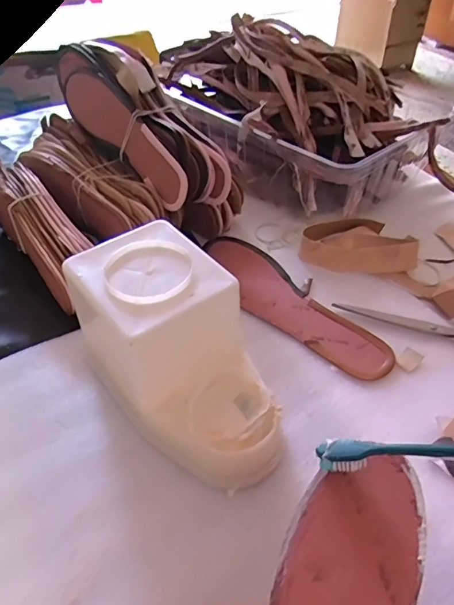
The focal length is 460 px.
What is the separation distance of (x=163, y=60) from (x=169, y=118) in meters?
0.289

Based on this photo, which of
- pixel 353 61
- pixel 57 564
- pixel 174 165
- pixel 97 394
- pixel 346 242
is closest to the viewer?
pixel 57 564

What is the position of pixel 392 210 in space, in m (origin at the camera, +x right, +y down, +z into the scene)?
(0.220, -0.122, 0.605)

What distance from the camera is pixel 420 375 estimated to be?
1.339ft

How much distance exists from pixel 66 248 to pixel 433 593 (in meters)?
0.417

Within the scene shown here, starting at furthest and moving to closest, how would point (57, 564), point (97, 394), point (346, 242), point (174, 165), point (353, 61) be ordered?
point (353, 61)
point (346, 242)
point (174, 165)
point (97, 394)
point (57, 564)

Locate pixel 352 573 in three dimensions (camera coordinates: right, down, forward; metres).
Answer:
(0.071, 0.153, 0.257)

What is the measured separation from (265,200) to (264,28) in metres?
0.265

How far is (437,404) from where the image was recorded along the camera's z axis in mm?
387

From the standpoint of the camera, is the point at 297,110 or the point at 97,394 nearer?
the point at 97,394

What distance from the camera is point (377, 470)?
29.1cm

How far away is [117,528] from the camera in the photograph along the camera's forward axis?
316 millimetres

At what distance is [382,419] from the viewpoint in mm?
379

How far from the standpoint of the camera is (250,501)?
333 mm

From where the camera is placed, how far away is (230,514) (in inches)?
12.82

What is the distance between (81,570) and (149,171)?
386 mm

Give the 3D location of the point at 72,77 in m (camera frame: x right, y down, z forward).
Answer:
(-0.189, -0.276, 0.558)

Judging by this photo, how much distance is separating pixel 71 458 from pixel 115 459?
0.120 feet

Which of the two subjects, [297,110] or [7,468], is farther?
[297,110]

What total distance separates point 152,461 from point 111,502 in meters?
0.040

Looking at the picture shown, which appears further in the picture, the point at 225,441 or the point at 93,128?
the point at 93,128

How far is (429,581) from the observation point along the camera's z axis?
296 mm

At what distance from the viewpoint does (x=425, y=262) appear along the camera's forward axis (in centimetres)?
53.9
